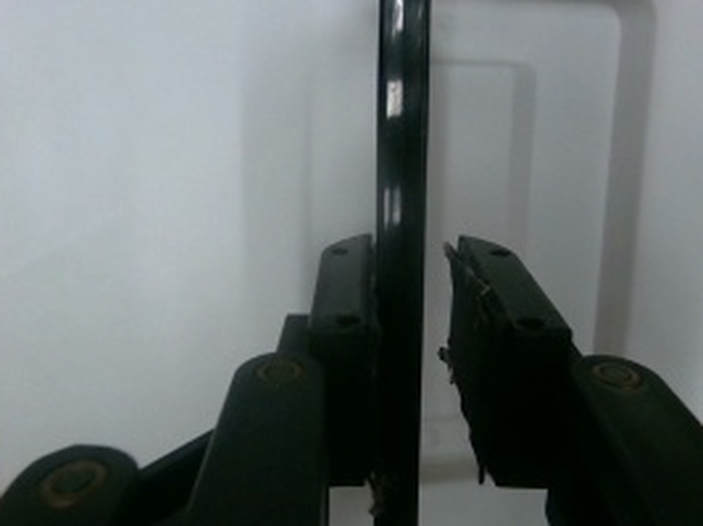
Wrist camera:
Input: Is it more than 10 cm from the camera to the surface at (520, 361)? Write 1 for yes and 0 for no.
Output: 0
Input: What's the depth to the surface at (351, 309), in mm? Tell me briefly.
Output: The distance between the lens and the surface at (351, 309) is 83 mm.
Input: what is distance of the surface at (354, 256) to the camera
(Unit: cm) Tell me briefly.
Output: The distance from the camera to the surface at (354, 256) is 10.2 cm.
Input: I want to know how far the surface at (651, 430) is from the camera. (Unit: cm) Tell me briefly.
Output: The surface at (651, 430) lies at roughly 6.3 cm from the camera.
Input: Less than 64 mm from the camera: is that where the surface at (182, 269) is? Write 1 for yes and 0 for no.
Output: 0
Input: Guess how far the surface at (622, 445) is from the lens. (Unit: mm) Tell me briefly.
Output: Seen from the camera, the surface at (622, 445) lies at a depth of 60 mm.
